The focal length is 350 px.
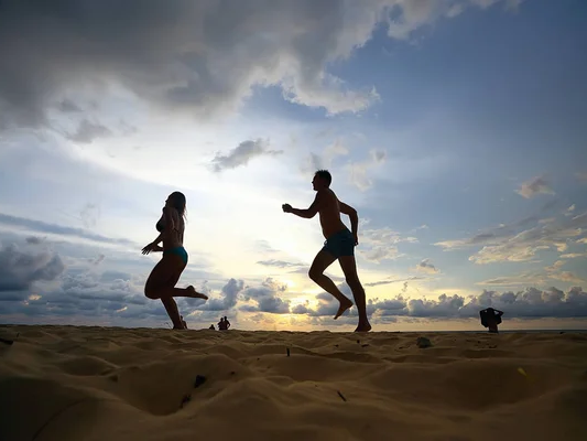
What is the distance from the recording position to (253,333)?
17.3 feet

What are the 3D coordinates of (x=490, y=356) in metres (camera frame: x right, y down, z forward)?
(1.32, 0.91, 2.29)

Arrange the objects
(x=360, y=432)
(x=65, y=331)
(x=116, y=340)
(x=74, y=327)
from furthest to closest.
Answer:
1. (x=74, y=327)
2. (x=65, y=331)
3. (x=116, y=340)
4. (x=360, y=432)

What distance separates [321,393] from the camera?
4.89ft

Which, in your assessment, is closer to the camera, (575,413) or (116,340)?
(575,413)

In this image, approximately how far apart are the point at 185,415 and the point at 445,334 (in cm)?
432

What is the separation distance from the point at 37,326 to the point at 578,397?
648cm

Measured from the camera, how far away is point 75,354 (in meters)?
2.45

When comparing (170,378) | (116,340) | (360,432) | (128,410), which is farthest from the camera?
(116,340)

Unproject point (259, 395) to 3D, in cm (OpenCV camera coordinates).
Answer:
(-13, 68, 134)

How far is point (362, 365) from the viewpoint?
2039 millimetres

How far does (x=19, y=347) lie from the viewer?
2346 millimetres

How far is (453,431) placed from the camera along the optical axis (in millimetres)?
1159

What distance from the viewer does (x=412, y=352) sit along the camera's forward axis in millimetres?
2559

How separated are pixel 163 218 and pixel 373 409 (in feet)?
19.2

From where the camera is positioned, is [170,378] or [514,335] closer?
[170,378]

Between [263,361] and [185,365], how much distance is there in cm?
49

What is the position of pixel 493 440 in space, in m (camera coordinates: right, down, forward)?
(0.64, 0.70, 1.10)

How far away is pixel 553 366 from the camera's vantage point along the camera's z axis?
1.70 m

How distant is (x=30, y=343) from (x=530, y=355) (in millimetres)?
3740

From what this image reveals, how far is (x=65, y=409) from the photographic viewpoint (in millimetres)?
1356

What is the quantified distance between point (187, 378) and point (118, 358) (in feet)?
2.70

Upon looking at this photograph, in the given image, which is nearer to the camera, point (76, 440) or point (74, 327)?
point (76, 440)
